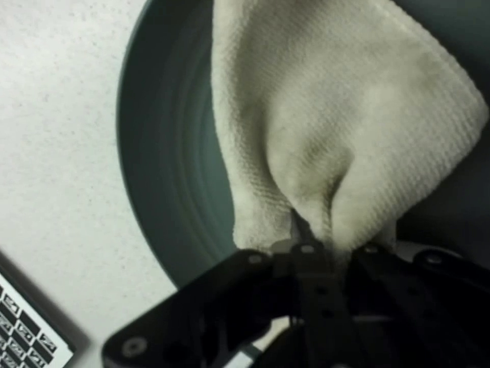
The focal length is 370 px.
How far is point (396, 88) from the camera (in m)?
0.140
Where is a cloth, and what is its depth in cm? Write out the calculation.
Location: (357, 108)
Edge pixels: (216, 127), (484, 127)
Span in pixels = 484 - 216 = 268 px
Physical span: about 10.1 cm
Distance from the camera = focal length * physical span / span in pixels = 370 * 10.1 / 268 = 13.9 cm
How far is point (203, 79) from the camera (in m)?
0.196
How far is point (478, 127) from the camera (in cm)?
13.1
